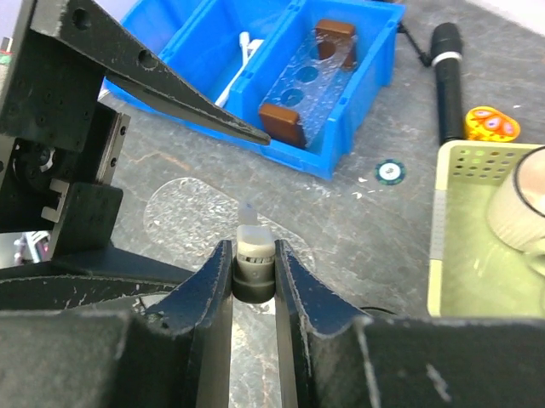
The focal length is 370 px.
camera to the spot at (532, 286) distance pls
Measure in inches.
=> 16.2 inches
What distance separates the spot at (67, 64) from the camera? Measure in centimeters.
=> 15.2 centimeters
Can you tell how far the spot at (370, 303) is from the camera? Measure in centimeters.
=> 44.7 centimeters
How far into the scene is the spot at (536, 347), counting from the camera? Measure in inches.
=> 1.3 inches
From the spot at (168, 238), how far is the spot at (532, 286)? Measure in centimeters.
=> 46.7 centimeters
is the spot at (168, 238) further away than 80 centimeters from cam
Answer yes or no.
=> no
